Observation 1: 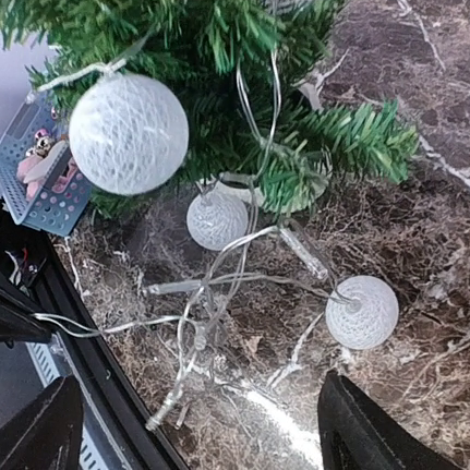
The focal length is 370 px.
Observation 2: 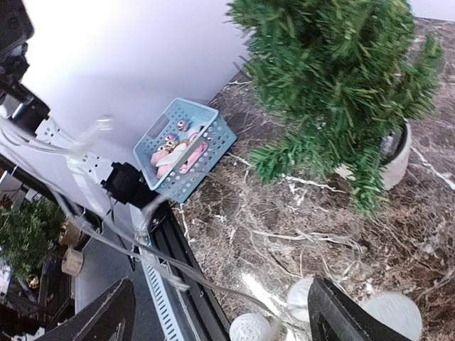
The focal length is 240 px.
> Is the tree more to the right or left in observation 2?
right
